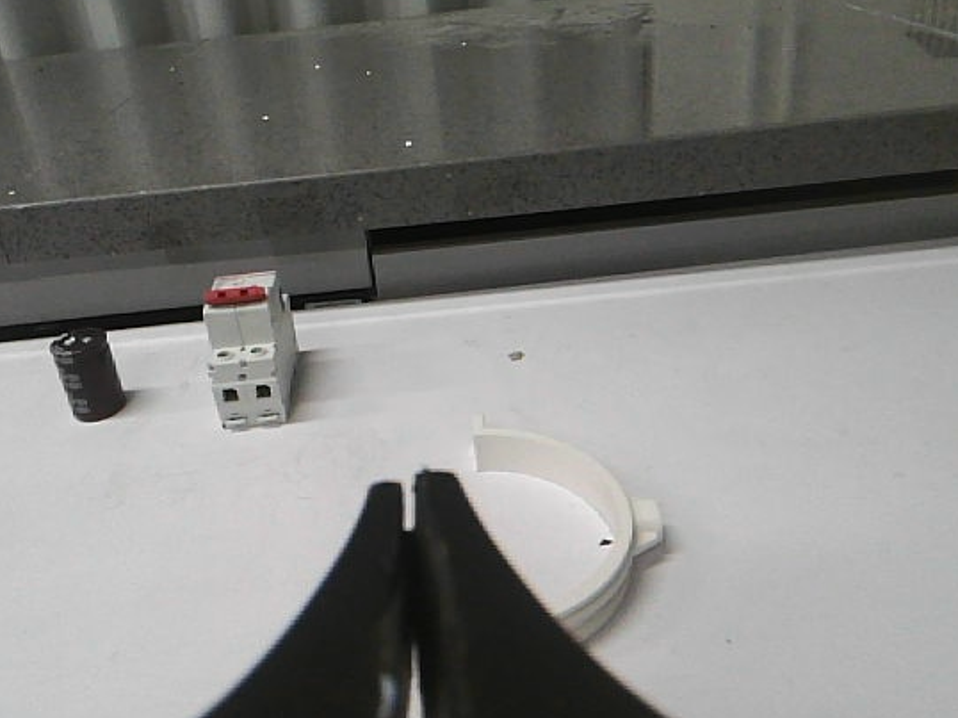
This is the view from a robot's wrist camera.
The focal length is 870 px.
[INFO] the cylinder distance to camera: 48.6 cm
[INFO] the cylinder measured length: 5.2 cm
